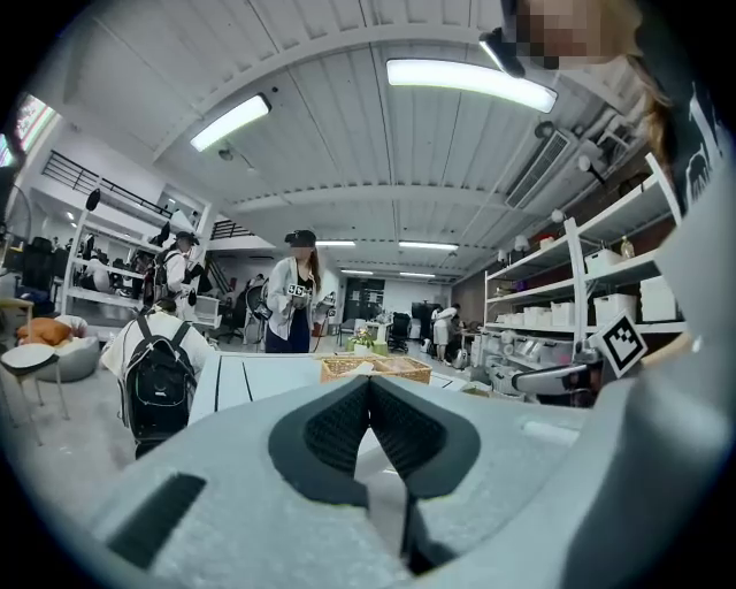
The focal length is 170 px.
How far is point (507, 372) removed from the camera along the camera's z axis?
1760 millimetres

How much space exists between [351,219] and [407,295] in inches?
115.29

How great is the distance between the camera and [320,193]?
102.87 inches

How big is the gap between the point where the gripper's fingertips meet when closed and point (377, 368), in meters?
0.429

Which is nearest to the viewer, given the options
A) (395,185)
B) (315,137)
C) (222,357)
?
(222,357)

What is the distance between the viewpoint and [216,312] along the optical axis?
2526mm

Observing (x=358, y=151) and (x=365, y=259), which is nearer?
(x=358, y=151)

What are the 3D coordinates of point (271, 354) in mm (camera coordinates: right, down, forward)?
(-415, 281, 667)

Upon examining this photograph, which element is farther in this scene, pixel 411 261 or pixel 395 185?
pixel 411 261

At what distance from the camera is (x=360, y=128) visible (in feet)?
4.999

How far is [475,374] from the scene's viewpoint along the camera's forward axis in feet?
7.984

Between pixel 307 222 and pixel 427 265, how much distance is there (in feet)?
12.085

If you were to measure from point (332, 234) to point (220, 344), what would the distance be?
3.627 metres

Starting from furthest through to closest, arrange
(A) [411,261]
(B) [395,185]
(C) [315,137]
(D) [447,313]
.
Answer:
(A) [411,261] > (D) [447,313] > (B) [395,185] > (C) [315,137]

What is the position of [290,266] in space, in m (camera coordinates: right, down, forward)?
(-0.563, -0.170, 1.187)

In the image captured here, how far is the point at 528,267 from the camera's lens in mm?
2029

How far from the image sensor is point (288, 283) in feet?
3.792

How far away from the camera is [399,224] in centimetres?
358.5

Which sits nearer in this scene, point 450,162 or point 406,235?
point 450,162

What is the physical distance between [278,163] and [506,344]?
422.7 centimetres

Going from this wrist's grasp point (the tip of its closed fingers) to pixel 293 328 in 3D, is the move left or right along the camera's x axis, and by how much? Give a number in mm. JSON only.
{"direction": "left", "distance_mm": 565}

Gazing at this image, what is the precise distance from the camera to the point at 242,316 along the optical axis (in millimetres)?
3376

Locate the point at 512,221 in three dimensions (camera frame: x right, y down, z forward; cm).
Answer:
(277.3, -132.0, 265.3)

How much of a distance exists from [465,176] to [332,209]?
2.437 meters

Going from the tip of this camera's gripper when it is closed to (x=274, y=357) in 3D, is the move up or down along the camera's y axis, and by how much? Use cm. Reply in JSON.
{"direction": "down", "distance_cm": 22.6}

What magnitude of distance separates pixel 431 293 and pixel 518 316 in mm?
3315

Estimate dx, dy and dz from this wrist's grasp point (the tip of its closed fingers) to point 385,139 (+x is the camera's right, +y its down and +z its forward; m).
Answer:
(0.197, -1.813, 1.545)
